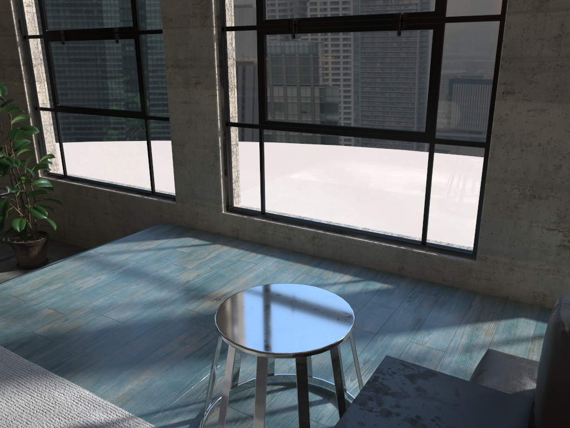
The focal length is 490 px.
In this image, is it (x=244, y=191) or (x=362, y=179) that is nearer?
(x=362, y=179)

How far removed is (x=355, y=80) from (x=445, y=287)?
4.26 feet

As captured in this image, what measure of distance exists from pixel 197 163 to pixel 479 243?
6.59 feet

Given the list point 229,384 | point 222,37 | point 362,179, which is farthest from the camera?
point 222,37

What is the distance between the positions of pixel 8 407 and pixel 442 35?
8.50 ft

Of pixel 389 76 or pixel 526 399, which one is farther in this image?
pixel 389 76

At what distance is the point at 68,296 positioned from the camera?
2752 millimetres

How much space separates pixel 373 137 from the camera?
9.56 feet

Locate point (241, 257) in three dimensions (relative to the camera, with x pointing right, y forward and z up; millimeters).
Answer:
(-284, 3254, -288)

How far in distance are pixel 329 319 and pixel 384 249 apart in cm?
152

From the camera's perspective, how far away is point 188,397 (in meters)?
1.93

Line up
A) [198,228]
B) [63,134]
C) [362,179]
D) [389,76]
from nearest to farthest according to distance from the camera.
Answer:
[389,76]
[362,179]
[198,228]
[63,134]

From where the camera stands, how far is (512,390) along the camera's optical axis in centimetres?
137

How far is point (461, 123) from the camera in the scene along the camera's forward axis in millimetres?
2639

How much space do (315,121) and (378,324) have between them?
1.33 m

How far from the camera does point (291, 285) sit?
1780 millimetres

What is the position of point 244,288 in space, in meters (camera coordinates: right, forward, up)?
(-0.23, 2.82, -0.43)

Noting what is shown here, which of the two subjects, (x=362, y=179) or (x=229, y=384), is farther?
(x=362, y=179)

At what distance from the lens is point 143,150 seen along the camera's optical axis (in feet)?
13.1

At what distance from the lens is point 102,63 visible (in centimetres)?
397

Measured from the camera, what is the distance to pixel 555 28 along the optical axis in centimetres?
224

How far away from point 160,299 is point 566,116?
7.36ft

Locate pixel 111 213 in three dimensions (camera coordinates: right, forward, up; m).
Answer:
(-1.52, 4.31, 0.00)
